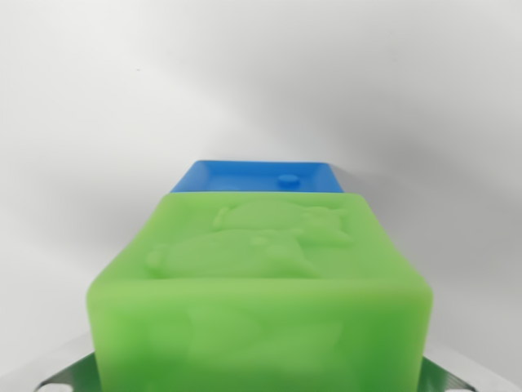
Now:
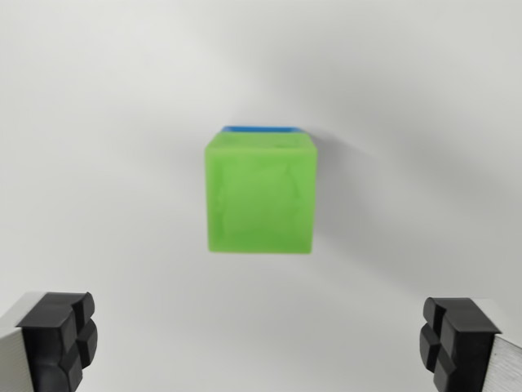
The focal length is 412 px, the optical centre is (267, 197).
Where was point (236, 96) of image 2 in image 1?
[219, 108]
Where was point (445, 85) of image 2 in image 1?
out of view
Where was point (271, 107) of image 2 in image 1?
[282, 127]
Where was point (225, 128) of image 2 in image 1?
[200, 163]
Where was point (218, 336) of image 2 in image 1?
out of view
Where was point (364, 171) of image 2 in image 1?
[446, 240]
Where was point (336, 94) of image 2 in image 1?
[403, 104]
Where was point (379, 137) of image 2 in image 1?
[477, 181]
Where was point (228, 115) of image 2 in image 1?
[205, 142]
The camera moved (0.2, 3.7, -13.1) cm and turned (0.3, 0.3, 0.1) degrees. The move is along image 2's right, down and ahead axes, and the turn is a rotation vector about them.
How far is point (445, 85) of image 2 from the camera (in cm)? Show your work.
Match in image 1: out of view, so can't triangulate
Depth by eye ≈ 28.7 cm
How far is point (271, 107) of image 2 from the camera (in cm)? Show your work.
Match in image 1: (282, 127)
Lens distortion: small
With the camera's turn undone = (282, 127) rotated by (-0.3, -0.3, -0.1) degrees = (280, 129)
Disparity in y = 129 - 107 = 22 px
Pixels from centre = 129 - 197 = -68 px
Depth = (focal length * move down - pixels from centre * move ahead) / disparity = (412 * 3.7 - (-68) * (-13.1)) / 22 = (1524.4 - 890.8) / 22 = 633.6 / 22 = 28.8 cm
